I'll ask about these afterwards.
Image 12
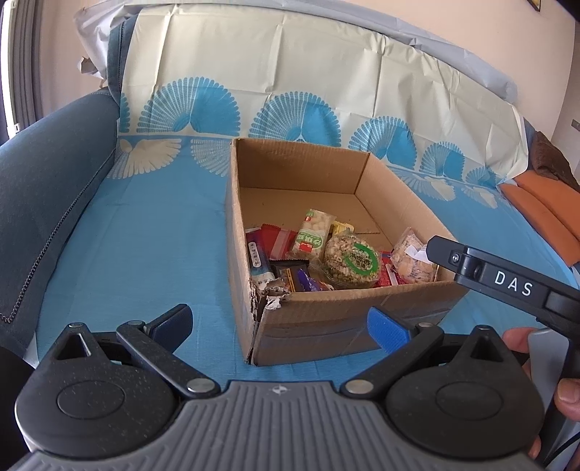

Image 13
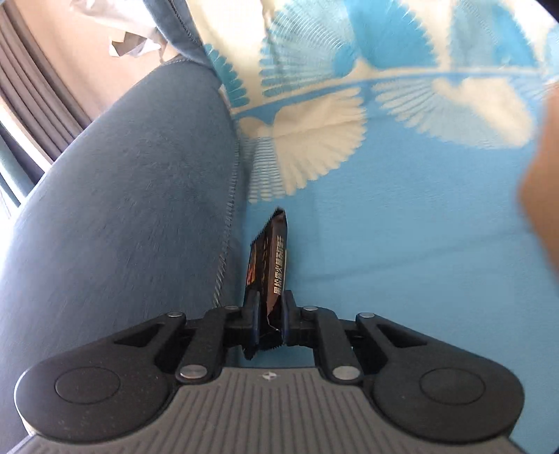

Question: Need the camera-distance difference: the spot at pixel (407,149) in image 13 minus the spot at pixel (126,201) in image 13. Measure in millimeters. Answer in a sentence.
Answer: From the viewpoint, the spot at pixel (407,149) in image 13 is farther than the spot at pixel (126,201) in image 13 by approximately 119 mm.

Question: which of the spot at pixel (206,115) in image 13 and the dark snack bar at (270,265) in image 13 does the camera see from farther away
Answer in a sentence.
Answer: Measured from the camera, the farther of the spot at pixel (206,115) in image 13 and the dark snack bar at (270,265) in image 13 is the spot at pixel (206,115) in image 13.

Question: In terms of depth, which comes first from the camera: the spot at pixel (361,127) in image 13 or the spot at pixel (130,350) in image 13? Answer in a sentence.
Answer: For the spot at pixel (361,127) in image 13 versus the spot at pixel (130,350) in image 13, closer to the camera is the spot at pixel (130,350) in image 13.

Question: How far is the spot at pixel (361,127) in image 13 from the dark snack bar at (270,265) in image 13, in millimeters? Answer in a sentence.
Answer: The distance from the spot at pixel (361,127) in image 13 to the dark snack bar at (270,265) in image 13 is 240 mm.

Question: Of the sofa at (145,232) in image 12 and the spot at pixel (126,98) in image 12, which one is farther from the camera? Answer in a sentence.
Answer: Checking the spot at pixel (126,98) in image 12 against the sofa at (145,232) in image 12, the farther from the camera turns out to be the spot at pixel (126,98) in image 12.

